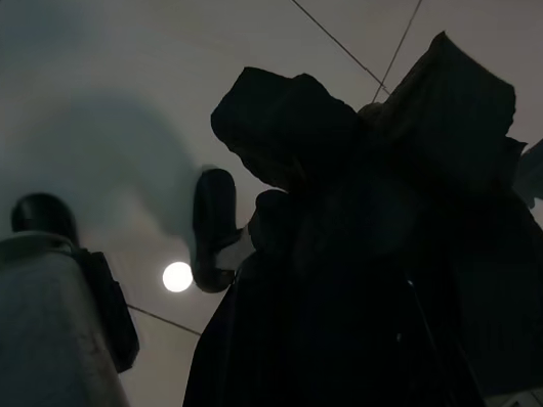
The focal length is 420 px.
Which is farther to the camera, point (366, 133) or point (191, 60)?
point (191, 60)

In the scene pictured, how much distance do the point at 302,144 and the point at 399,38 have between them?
2.710 feet

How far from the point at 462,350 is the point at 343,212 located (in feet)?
0.109

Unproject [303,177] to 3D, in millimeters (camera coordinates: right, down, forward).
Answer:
(7, -6, 93)

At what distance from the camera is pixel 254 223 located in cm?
10.8

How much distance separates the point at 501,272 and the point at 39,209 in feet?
1.886

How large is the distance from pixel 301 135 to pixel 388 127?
1.8cm

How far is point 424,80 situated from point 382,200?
0.025 metres

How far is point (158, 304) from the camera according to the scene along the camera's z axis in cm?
63.6

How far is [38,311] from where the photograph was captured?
164 mm

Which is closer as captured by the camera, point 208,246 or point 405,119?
point 405,119

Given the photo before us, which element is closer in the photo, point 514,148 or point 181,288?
point 514,148

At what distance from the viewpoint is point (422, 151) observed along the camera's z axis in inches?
3.24

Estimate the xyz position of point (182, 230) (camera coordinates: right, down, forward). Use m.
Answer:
(-0.136, 0.041, 0.643)

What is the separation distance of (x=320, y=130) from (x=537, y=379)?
0.224 feet

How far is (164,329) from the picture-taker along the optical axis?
639 mm

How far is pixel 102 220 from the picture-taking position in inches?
23.00

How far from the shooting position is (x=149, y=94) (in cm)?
60.6

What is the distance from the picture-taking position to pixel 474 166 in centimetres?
8.2

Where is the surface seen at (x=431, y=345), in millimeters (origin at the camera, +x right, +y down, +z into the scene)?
(28, 25, 73)

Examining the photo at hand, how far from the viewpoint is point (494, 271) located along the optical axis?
8.5 centimetres
